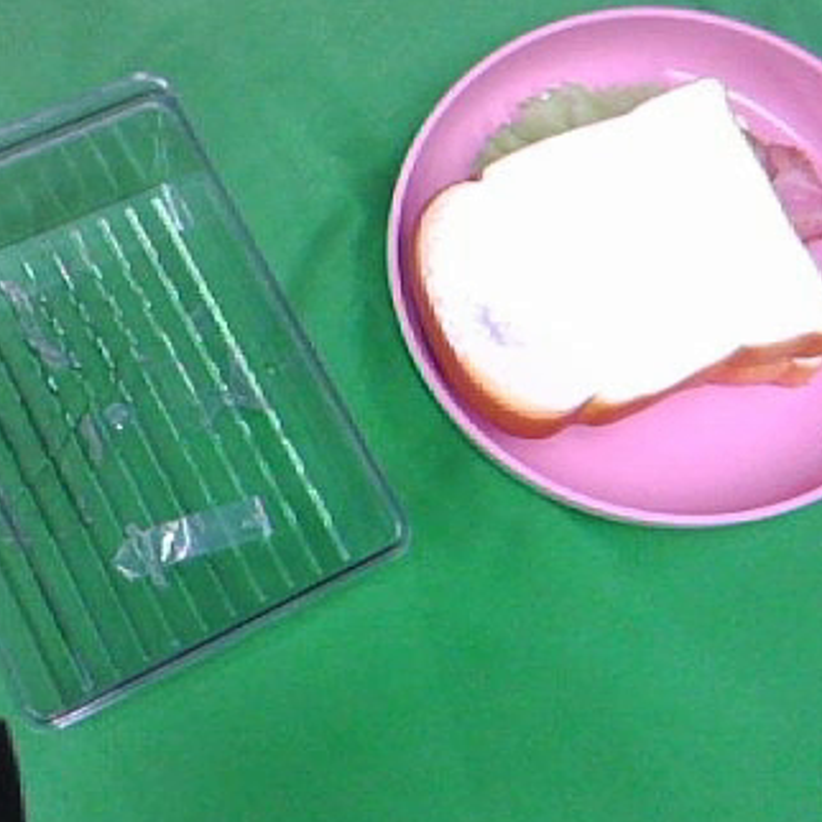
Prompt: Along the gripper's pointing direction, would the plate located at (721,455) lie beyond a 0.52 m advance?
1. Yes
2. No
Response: 2

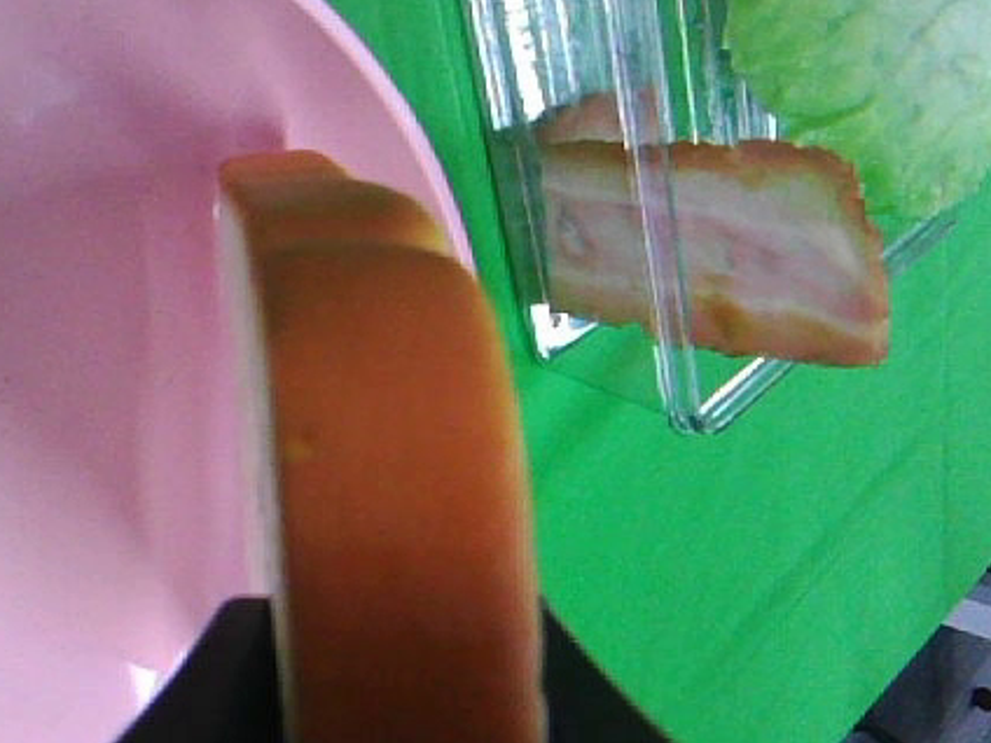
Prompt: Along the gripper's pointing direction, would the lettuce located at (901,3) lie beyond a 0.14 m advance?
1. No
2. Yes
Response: 2

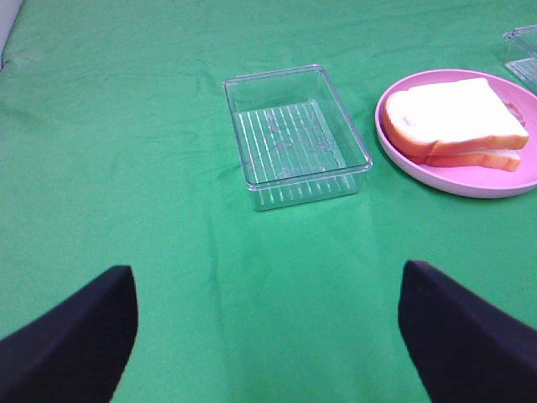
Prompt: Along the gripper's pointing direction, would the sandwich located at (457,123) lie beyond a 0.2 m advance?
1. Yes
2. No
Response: 1

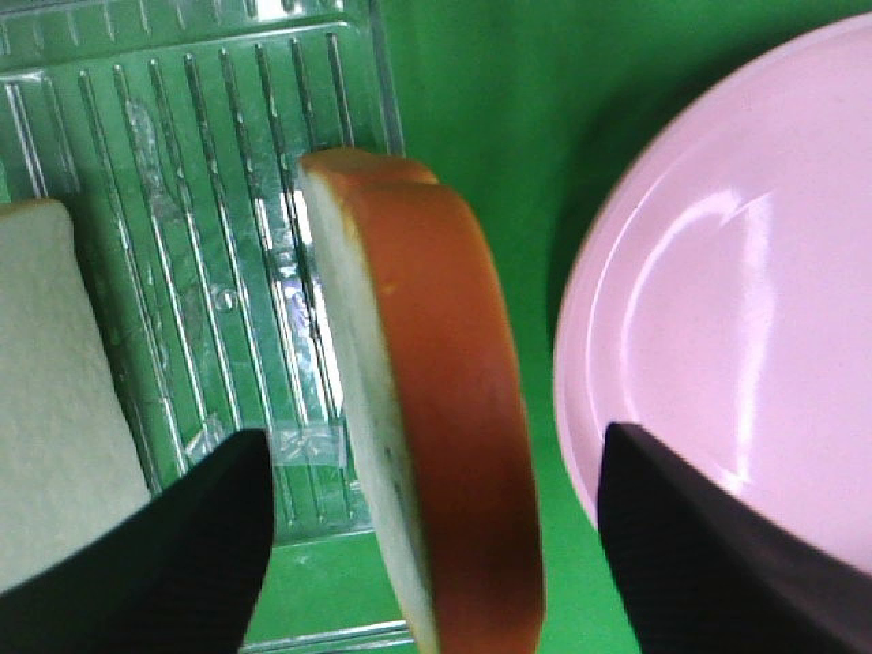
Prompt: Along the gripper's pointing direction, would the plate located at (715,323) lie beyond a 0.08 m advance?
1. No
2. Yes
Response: 2

